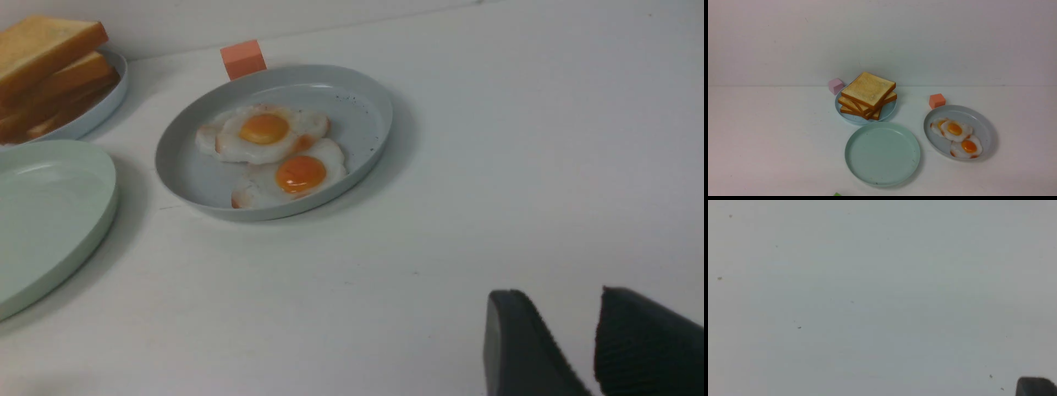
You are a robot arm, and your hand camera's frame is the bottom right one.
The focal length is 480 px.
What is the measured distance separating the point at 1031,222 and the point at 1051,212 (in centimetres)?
2.8

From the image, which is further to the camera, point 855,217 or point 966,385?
point 855,217

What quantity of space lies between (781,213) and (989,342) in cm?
16.4

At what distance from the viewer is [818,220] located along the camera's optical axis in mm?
333

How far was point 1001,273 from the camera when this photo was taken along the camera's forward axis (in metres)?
0.33

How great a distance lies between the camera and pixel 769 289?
0.28 m

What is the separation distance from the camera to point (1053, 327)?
0.30 meters

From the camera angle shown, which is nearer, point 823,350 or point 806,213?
point 823,350

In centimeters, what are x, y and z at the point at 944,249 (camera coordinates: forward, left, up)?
(33.9, -4.4, 3.5)

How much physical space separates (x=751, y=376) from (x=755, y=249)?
9.3 cm

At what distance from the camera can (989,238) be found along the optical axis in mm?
360

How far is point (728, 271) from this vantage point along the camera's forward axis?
283 millimetres

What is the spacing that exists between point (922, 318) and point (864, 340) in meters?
0.04

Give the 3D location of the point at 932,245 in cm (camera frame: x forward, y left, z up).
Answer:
(33.9, -3.6, 3.8)

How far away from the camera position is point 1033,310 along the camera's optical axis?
0.31 meters

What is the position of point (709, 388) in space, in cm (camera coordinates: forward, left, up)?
(23.0, 8.1, -4.2)

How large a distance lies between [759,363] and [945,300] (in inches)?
4.79

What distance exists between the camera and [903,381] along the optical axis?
0.25m

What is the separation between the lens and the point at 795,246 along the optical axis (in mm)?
310

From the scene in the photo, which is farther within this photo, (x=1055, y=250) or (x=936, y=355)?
(x=1055, y=250)

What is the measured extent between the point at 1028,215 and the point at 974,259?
0.287 ft
